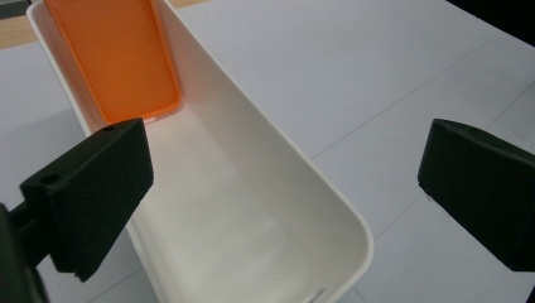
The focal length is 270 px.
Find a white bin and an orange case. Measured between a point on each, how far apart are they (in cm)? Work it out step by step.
White bin: at (250, 235), depth ≈ 21.8 cm
Orange case: at (109, 28), depth ≈ 22.7 cm
Difference across the image ≈ 20.7 cm
Depth difference = 22.7 − 21.8 = 0.9 cm
Distance = √(difference across the image² + depth difference²) = √(20.7² + 0.9²) = 20.7 cm
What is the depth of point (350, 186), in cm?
26.1
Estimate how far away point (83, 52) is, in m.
0.22
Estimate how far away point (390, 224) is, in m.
0.24
